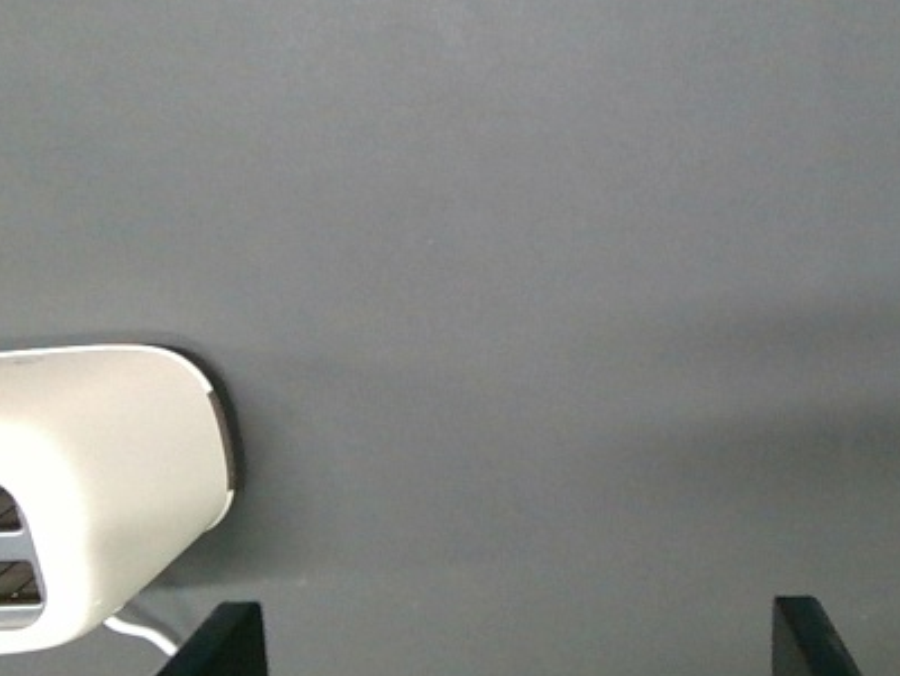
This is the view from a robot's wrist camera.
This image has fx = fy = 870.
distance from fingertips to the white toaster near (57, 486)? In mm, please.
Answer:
361 mm.
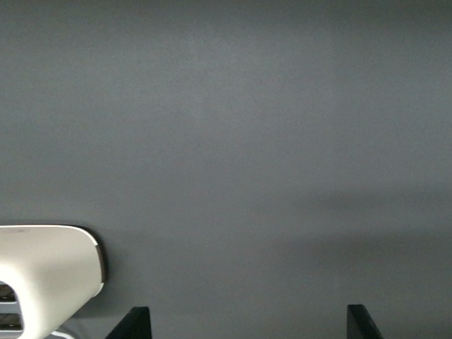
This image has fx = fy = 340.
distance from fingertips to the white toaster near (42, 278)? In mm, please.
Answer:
406 mm.
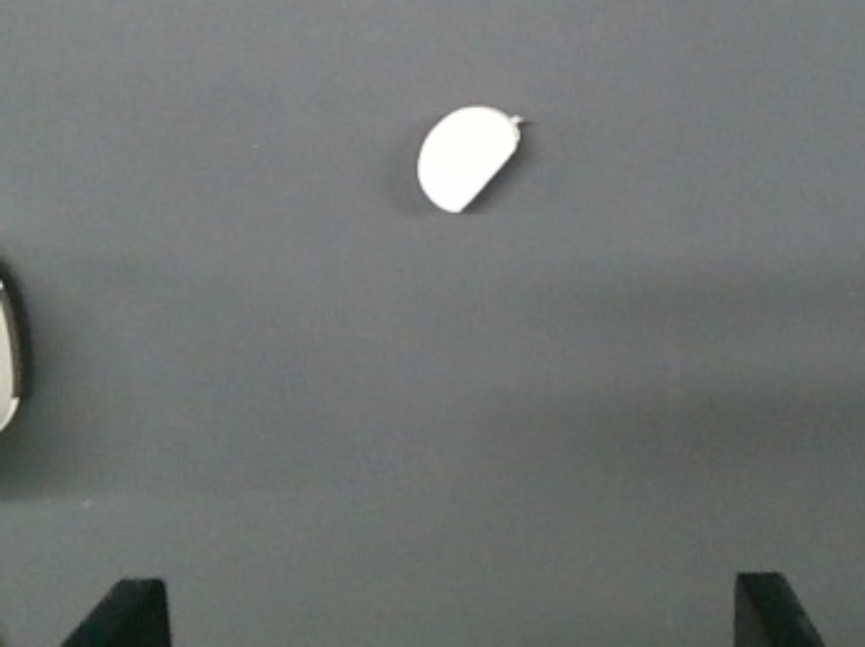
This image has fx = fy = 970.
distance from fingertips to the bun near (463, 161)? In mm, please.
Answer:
397 mm.
